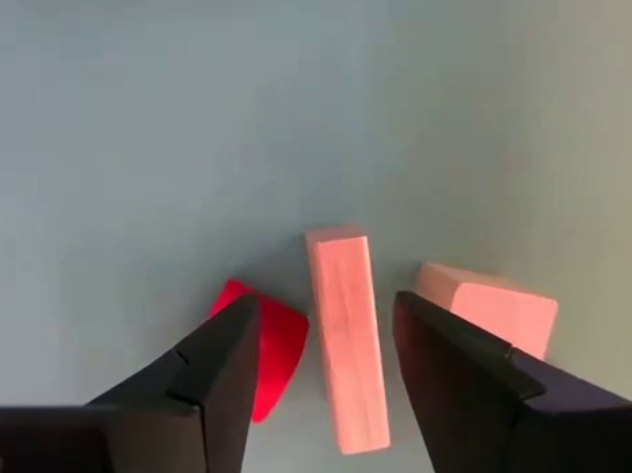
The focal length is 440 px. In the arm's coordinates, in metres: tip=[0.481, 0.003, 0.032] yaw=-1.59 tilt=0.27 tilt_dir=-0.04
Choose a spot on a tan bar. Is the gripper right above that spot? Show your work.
Tan bar: at (349, 340)
Going straight down, the gripper lands at: (336, 314)
Gap right in the image ≈ 0.003 m
Gap up in the image ≈ -0.007 m
Image right, in the arm's axes = (cos(yaw), sin(yaw)) = (cos(-1.59), sin(-1.59)) = (-0.019, -1.000)
Image up, in the arm's axes = (-sin(yaw), cos(yaw)) = (1.000, -0.019)
Move = gap right * image right + gap up * image up = 0.003 * (-0.019, -1.000) + (-0.007) * (1.000, -0.019) = (-0.007, -0.003) m
Goal = tip + move = (0.481, 0.003) + (-0.007, -0.003) = (0.474, 0.000) m
Length of the move = sqrt((-0.007)^2 + (-0.003)^2) = 0.008 m
Lined up (within 0.02 m)? 0.008 < 0.02, so yes
